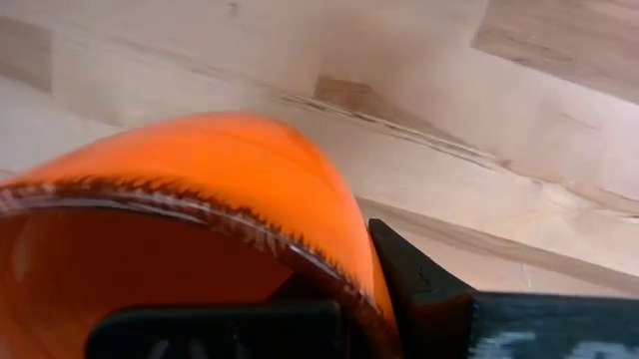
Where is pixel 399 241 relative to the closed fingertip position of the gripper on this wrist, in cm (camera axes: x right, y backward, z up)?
(1.0, 2.0, 0.2)

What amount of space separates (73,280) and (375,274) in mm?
92

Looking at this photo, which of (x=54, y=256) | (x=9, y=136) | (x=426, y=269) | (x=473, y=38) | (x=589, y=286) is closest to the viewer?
(x=426, y=269)

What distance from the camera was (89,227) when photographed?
0.10 metres

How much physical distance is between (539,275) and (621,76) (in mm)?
118

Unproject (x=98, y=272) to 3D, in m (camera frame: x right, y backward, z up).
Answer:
(-0.072, -0.103, -0.029)

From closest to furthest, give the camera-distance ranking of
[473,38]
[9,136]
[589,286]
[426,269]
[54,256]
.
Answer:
[426,269] < [54,256] < [473,38] < [9,136] < [589,286]

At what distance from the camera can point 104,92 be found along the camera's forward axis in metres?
0.16

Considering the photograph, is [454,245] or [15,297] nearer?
[15,297]

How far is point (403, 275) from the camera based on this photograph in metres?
0.07

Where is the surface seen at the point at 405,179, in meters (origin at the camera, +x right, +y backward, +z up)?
(0.044, -0.177, 0.000)

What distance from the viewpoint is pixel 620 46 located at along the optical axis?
148 millimetres

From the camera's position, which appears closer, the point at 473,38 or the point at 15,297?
the point at 15,297

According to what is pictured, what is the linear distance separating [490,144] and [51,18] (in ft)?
0.73

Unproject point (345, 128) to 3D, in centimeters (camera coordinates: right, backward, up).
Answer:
(1.1, -16.6, 2.7)

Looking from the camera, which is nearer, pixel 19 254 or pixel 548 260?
pixel 19 254

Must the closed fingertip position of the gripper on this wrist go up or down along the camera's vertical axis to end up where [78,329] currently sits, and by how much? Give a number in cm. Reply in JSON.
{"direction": "down", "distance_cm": 2.8}

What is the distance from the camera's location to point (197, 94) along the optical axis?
0.530ft

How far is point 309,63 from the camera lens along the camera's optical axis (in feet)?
0.51

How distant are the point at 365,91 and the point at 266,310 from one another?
139 millimetres

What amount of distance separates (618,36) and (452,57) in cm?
7.4

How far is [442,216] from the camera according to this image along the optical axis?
0.18 m

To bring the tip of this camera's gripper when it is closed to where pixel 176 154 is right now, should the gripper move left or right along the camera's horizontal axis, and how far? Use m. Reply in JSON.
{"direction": "left", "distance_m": 0.043}

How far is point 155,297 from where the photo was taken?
0.11m

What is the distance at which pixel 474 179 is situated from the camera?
176 millimetres

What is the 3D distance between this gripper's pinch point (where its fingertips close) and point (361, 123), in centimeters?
7.4

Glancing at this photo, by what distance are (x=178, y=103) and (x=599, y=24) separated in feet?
0.66
